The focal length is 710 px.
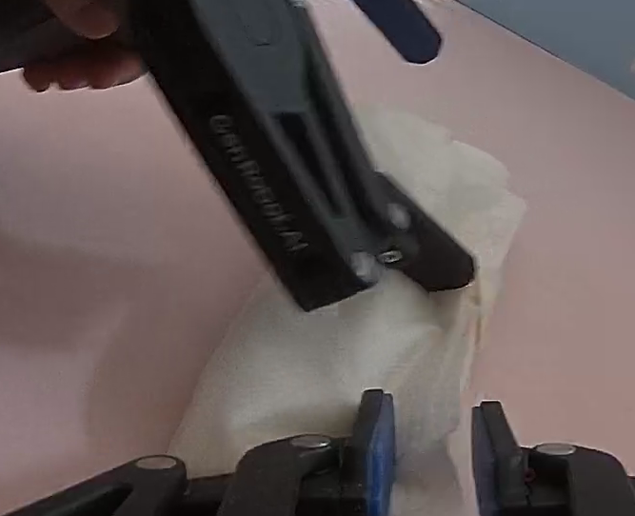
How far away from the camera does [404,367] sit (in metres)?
0.161

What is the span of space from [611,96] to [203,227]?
36.4 cm

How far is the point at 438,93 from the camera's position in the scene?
386mm

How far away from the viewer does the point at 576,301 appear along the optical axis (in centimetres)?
25.5

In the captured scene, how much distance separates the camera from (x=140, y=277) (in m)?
0.207

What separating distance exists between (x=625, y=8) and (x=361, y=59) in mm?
228

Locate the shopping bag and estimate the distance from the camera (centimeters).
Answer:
(333, 369), 15.8 centimeters

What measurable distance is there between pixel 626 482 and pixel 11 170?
0.218m

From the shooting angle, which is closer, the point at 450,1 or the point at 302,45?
the point at 302,45

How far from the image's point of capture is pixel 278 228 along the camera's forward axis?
151mm

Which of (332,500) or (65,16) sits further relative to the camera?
(65,16)

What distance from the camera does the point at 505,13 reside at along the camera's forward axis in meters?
0.548

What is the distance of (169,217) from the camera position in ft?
0.770

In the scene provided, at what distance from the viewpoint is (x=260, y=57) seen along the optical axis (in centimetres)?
15.0

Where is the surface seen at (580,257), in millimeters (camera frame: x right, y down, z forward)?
(108, 0, 280)

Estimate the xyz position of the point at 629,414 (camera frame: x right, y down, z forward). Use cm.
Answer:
(9.9, 5.1, 20.9)

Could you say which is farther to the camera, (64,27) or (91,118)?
(91,118)
